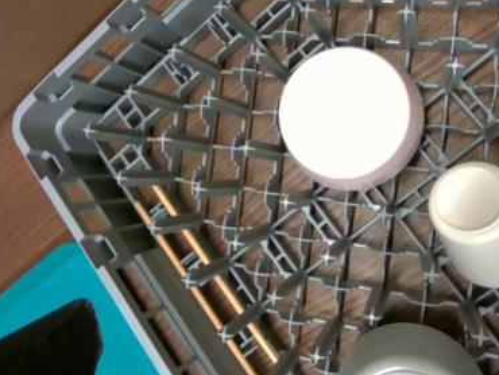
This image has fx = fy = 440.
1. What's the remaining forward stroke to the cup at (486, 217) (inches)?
6.4
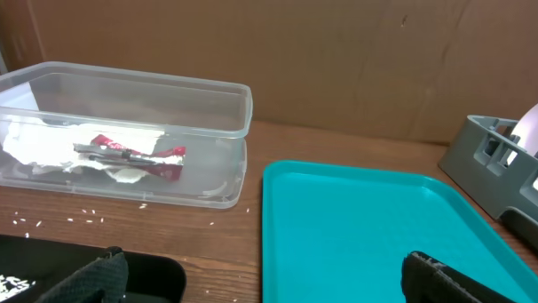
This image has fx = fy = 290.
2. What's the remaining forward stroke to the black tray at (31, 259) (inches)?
4.8
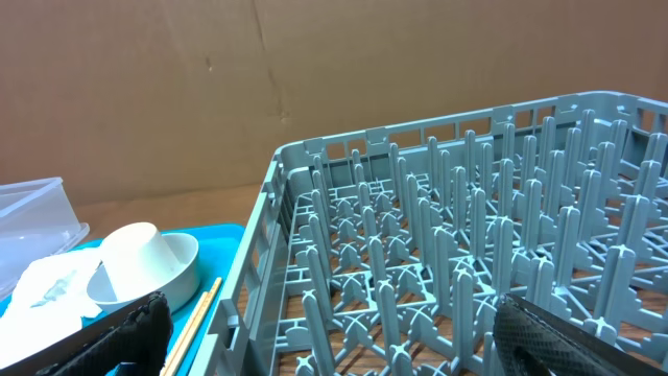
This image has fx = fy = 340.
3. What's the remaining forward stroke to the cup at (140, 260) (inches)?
8.5
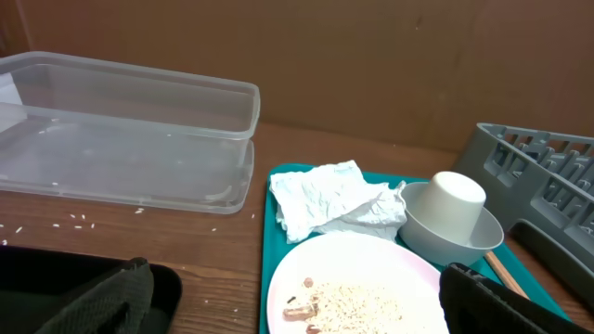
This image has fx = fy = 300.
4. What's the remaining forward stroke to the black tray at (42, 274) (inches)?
3.8
